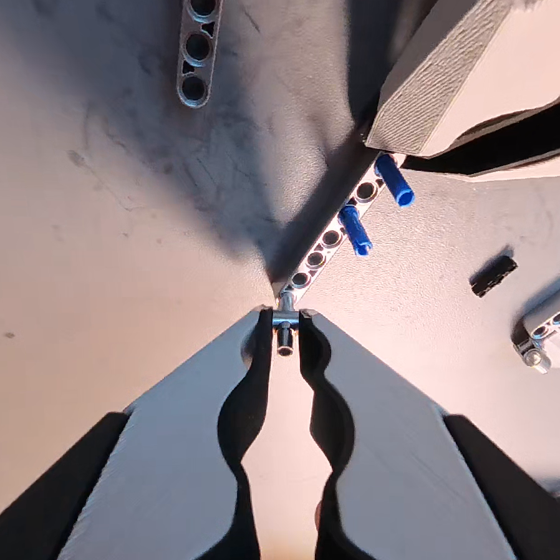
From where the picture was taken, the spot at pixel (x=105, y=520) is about 2.7 in away.
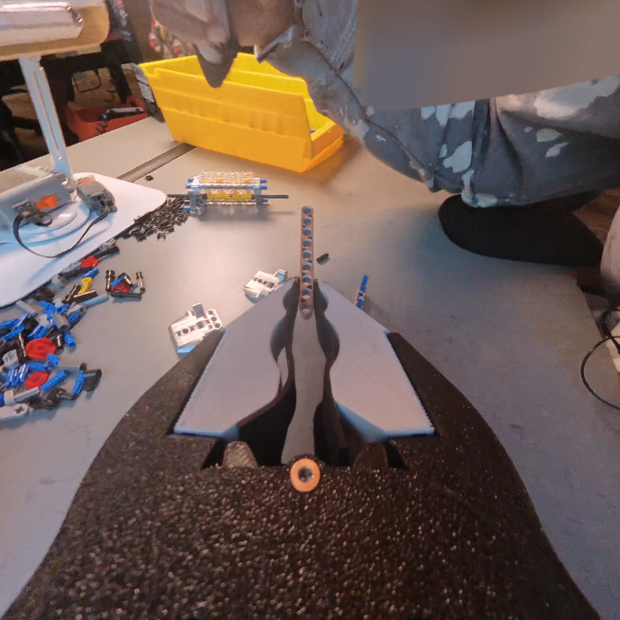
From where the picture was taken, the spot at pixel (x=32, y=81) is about 10.1 in away.
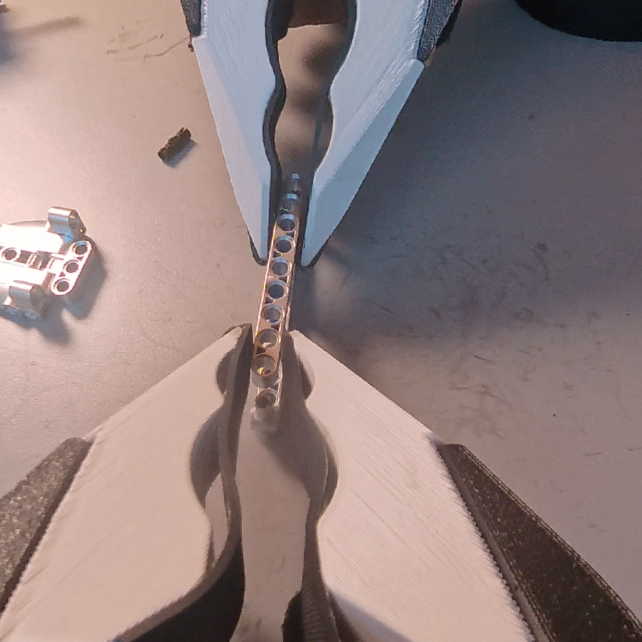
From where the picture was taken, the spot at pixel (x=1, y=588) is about 2.5 in away.
